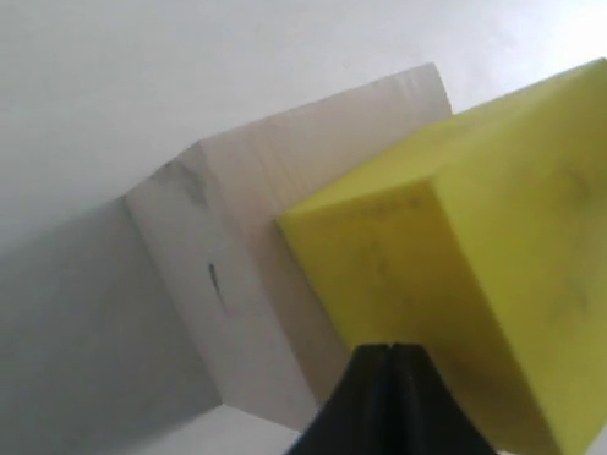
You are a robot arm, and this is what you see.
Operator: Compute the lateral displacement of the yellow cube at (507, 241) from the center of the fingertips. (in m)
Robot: right 0.018 metres
